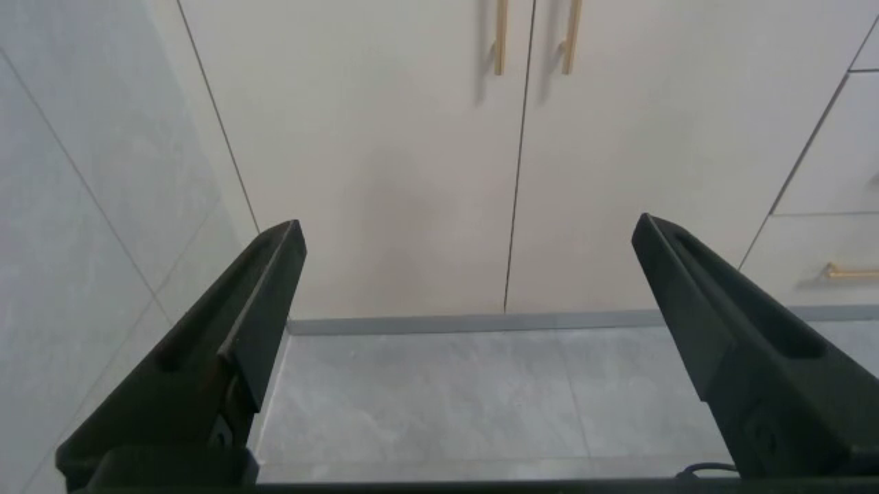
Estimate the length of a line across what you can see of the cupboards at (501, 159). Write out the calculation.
Physical size: about 75.4 cm
Edge pixels: (236, 159), (795, 159)
Size in the image = 795 - 236 = 559 px
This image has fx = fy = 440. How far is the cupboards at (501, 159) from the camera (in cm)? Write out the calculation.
Distance = focal length * physical size / size in the image = 440 * 75.4 / 559 = 59.3 cm
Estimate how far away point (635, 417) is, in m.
0.754
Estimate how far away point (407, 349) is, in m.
0.853
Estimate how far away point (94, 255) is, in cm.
39.5
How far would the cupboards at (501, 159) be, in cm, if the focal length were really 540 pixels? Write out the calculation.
Distance = focal length * physical size / size in the image = 540 * 75.4 / 559 = 72.8 cm
